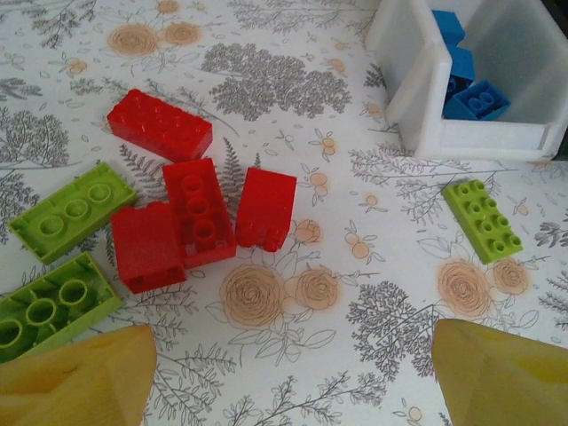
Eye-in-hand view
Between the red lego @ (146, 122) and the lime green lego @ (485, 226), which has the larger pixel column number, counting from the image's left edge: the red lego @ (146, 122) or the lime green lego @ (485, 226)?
the lime green lego
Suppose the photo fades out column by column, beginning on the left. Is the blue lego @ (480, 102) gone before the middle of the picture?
no
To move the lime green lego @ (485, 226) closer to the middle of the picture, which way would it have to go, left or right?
left
